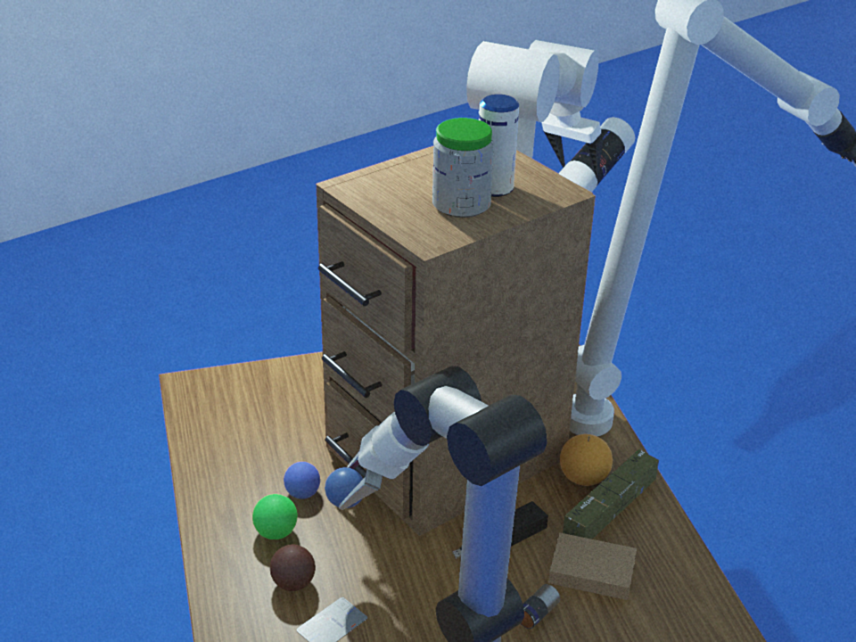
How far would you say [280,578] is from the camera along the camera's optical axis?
166.1 cm

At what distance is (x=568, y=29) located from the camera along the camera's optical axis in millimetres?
4837

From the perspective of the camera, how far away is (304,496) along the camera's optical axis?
1.83 m

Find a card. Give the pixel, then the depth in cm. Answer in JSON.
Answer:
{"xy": [333, 622], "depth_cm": 164.8}

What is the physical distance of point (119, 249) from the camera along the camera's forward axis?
12.226 feet

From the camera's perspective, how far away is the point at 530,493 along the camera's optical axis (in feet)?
6.14

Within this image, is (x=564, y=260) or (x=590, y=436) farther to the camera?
(x=590, y=436)

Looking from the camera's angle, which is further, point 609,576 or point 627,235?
point 627,235

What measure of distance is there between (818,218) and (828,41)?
1.68 metres

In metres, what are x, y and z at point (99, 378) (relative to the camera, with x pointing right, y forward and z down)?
(-0.876, 3.180, 0.153)

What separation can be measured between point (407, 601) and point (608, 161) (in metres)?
1.13

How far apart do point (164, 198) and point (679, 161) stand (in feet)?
5.97

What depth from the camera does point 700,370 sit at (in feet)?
10.69

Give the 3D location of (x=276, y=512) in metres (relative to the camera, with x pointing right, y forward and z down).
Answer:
(-0.221, 1.740, 0.279)

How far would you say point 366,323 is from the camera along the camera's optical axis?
1698 millimetres

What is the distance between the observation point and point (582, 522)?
1761mm

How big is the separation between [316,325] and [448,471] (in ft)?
5.55

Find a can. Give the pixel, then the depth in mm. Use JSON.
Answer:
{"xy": [503, 139], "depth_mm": 1606}

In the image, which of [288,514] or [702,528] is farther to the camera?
[702,528]
